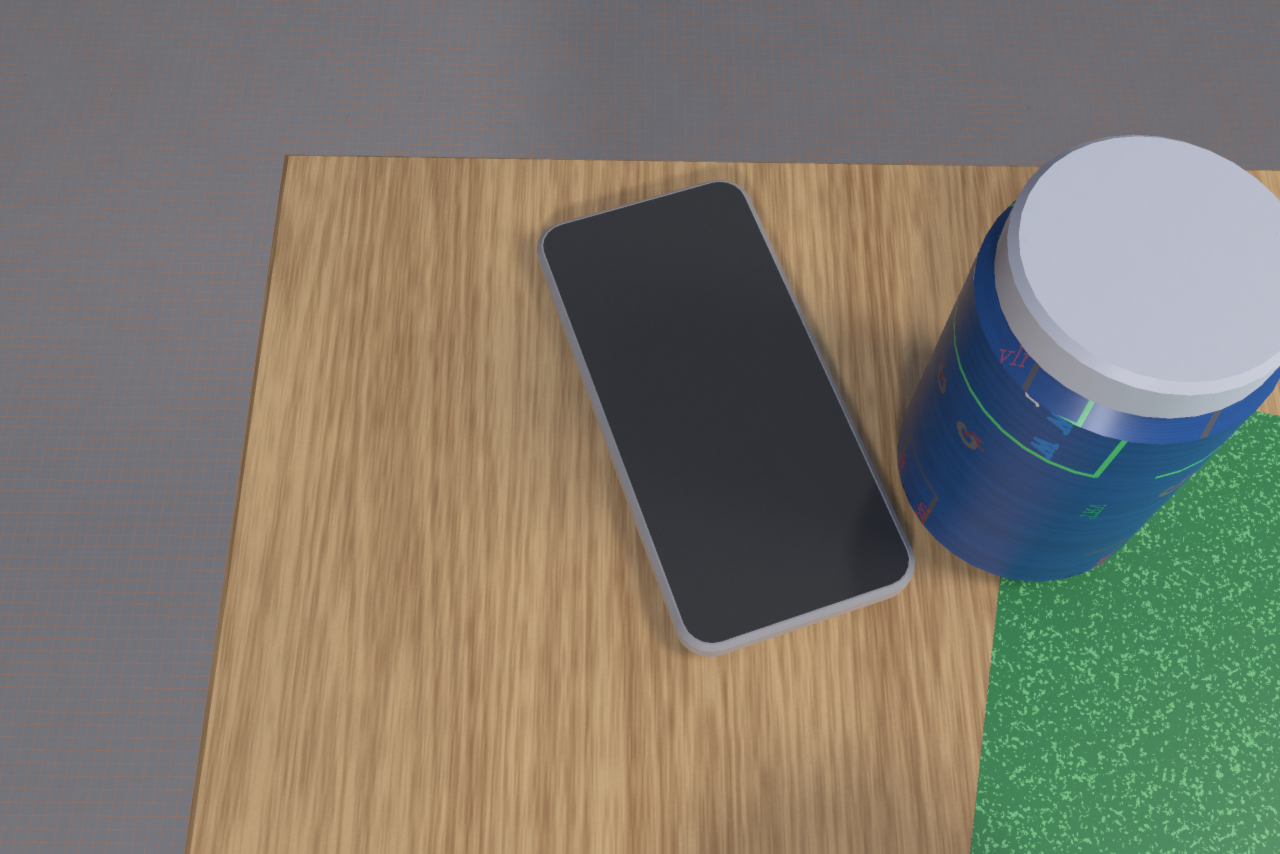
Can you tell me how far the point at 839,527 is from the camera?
0.38 m

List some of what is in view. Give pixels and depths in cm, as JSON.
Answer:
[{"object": "jar", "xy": [1095, 355], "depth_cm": 28.1}]

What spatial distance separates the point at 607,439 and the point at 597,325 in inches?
1.48

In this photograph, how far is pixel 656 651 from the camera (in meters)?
0.37

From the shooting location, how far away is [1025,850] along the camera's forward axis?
352mm

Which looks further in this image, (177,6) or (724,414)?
(177,6)

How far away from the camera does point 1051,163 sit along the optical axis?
0.991 feet

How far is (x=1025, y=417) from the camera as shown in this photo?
30.6cm

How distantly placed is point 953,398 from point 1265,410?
136 mm

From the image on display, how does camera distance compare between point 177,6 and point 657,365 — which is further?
point 177,6

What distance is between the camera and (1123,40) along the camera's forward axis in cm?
133.3

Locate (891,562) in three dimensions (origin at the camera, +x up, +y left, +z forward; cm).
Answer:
(-3.8, -7.0, 37.7)

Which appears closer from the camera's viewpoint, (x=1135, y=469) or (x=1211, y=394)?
(x=1211, y=394)

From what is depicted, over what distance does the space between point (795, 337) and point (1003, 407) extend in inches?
4.16

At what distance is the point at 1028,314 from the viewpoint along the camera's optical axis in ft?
0.94

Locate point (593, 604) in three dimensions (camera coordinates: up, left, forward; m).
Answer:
(-0.050, 0.013, 0.378)

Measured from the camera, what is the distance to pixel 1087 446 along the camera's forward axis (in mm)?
301

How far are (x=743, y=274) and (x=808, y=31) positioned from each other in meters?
0.98
